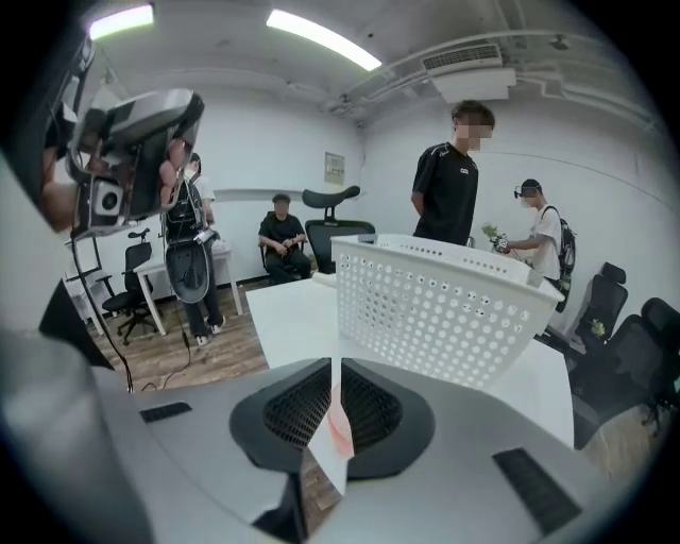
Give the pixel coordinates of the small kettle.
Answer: I can't find the small kettle in this picture.
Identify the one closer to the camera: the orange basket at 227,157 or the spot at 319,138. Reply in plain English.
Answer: I don't see any orange basket in this image.
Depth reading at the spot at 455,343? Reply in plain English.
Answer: Somewhere near 0.6 ft.
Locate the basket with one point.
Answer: 445,309
